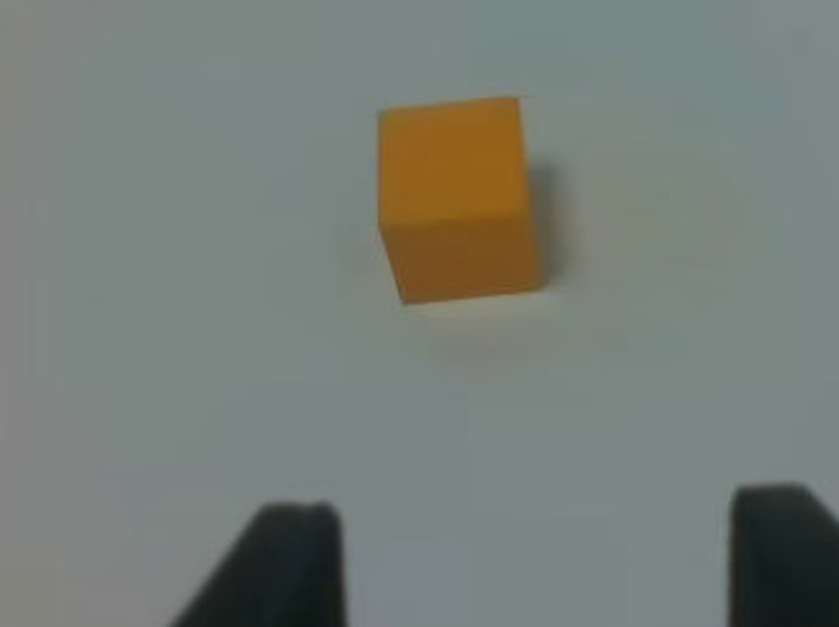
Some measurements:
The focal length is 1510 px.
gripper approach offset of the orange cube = 10 inches
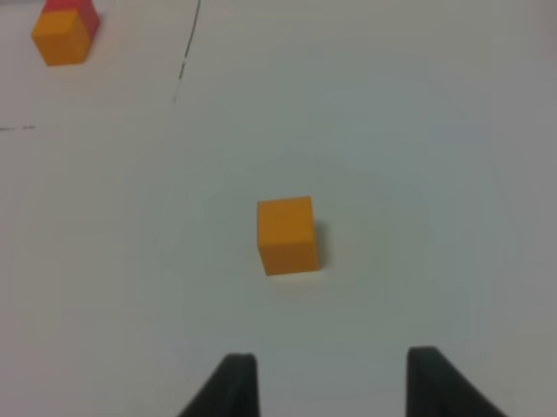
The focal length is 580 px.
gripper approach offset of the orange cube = 10 inches
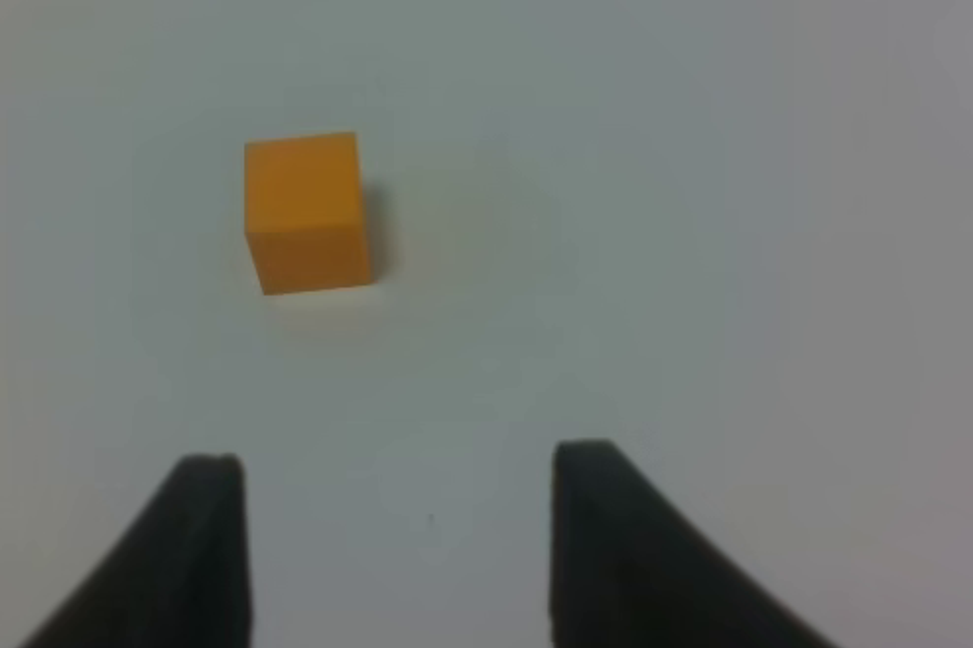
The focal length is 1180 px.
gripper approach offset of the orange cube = 10 inches
